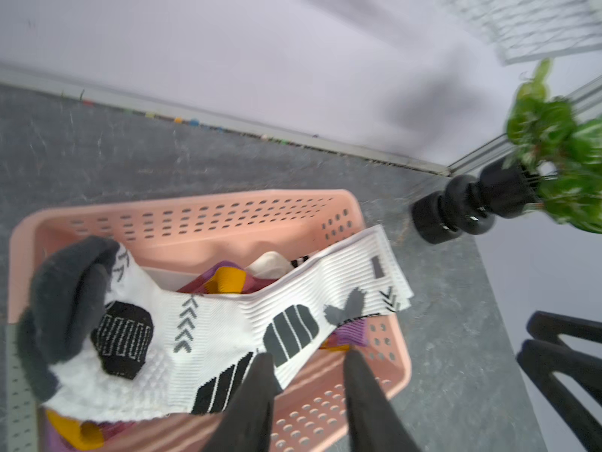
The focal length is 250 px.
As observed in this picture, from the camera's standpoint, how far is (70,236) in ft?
0.635

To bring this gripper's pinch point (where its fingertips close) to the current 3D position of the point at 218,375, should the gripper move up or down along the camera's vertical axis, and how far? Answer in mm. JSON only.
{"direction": "down", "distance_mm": 73}

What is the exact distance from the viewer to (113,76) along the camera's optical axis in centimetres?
30.5

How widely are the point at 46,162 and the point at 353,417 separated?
0.338 metres

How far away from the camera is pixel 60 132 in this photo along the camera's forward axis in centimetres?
26.5

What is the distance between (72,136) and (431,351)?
548 mm

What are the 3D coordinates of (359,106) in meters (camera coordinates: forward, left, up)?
(0.422, -0.099, 0.187)

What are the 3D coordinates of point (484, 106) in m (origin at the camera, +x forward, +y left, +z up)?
(0.475, -0.348, 0.213)

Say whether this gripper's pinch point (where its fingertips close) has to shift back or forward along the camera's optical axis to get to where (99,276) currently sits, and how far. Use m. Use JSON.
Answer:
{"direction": "forward", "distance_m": 0.051}

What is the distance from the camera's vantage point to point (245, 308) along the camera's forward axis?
24.4 cm

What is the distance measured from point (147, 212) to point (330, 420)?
0.762 feet

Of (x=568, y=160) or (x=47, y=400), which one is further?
(x=568, y=160)

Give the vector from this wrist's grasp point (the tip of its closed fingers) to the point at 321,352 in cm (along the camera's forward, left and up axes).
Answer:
(22.2, -2.5, -9.8)

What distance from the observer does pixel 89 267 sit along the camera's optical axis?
0.146 meters

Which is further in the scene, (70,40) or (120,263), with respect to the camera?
(70,40)

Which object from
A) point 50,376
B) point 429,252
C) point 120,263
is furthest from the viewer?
point 429,252

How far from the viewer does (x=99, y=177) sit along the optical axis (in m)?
0.268

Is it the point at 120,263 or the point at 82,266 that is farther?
the point at 120,263

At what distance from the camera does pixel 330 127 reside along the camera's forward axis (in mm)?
454

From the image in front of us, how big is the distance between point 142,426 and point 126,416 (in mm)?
86

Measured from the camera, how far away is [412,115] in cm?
46.6

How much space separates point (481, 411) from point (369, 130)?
0.490 m

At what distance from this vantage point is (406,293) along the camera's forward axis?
0.274 meters

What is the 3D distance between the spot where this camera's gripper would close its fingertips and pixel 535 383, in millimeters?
113

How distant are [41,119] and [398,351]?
1.438ft

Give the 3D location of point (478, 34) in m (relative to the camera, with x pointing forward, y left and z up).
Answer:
(0.341, -0.242, 0.245)

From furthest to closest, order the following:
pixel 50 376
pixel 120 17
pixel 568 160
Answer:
pixel 568 160
pixel 120 17
pixel 50 376
